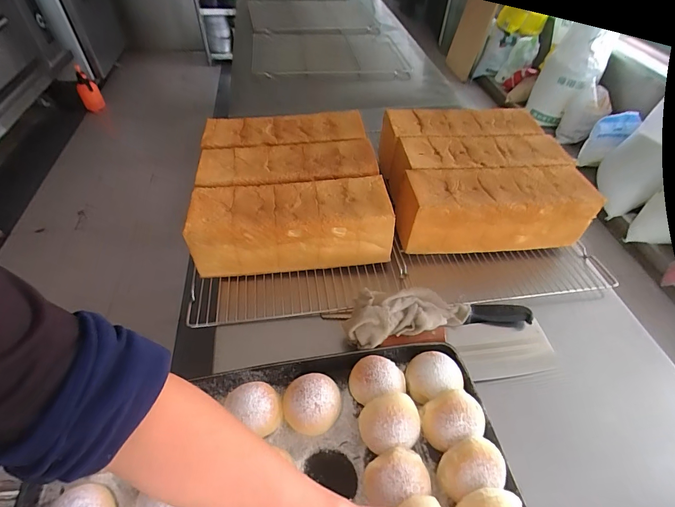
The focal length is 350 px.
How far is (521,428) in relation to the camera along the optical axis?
0.562m

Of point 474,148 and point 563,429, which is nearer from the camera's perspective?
point 563,429

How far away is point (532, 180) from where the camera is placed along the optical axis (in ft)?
2.320

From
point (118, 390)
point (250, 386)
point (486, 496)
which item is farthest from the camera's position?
point (250, 386)

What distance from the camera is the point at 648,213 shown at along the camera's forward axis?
1.924 meters

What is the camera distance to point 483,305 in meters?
0.641

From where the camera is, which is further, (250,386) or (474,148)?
(474,148)

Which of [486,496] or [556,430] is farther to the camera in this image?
[556,430]

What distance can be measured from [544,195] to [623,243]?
1.838 metres

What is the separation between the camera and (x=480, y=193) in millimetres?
675

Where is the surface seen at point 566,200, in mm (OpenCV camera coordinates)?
(418, -97, 647)

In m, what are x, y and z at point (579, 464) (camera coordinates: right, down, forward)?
(0.373, 0.324, 0.547)

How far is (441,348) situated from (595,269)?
0.415m

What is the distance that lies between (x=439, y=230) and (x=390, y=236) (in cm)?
10.1

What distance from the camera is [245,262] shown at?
657 mm

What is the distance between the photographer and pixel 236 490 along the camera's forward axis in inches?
11.88

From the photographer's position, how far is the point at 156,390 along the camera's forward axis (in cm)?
29.8

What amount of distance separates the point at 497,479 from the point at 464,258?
0.425 m

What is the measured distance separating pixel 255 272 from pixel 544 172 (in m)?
0.618

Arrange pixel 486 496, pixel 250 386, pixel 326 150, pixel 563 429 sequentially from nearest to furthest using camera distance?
1. pixel 486 496
2. pixel 250 386
3. pixel 563 429
4. pixel 326 150

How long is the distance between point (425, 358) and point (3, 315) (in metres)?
0.489

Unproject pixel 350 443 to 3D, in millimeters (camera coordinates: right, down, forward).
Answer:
(18, 267, 498)

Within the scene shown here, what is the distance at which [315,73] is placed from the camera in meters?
1.273
